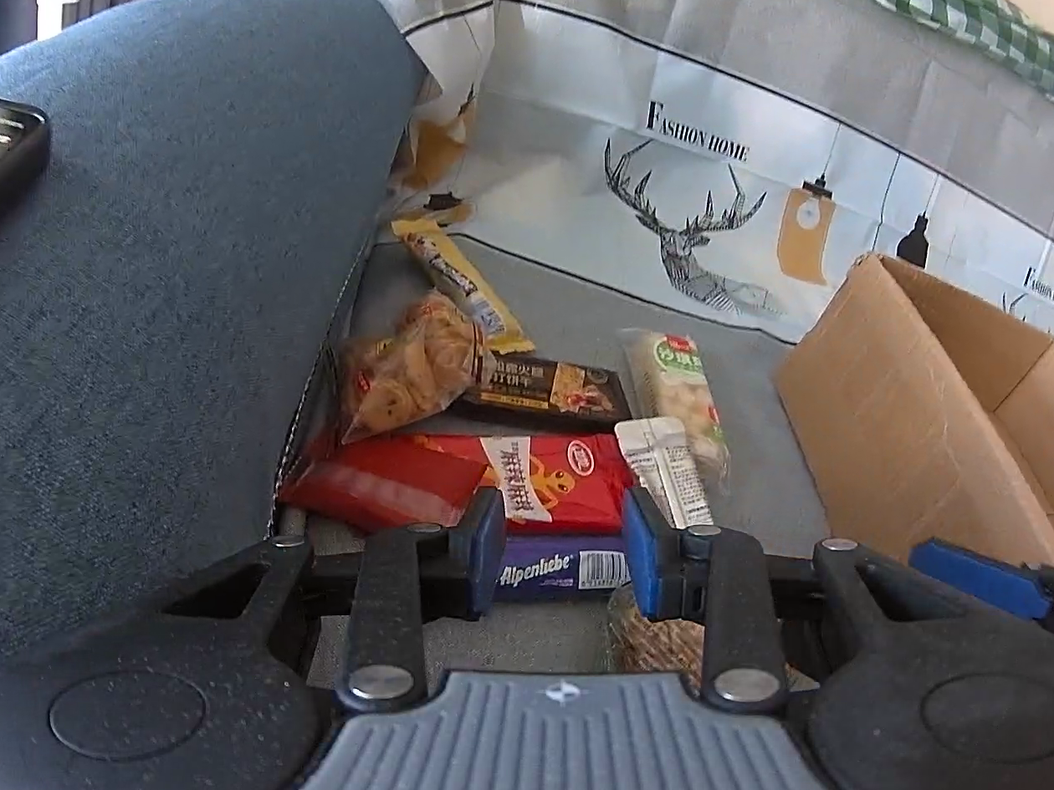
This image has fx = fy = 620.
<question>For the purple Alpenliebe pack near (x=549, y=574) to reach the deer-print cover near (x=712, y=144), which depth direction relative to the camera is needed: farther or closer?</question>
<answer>farther</answer>
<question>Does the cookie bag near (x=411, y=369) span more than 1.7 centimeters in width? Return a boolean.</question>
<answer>True</answer>
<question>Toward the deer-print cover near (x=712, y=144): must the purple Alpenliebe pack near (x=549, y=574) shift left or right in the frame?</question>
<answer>right</answer>
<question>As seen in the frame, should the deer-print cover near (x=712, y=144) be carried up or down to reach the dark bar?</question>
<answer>down</answer>
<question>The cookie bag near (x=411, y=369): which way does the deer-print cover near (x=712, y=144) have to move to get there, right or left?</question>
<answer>left</answer>
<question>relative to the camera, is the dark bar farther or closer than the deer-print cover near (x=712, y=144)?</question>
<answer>closer</answer>
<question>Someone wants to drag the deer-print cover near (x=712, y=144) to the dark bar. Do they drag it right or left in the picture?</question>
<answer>left</answer>
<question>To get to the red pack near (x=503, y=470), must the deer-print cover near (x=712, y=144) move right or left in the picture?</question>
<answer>left</answer>
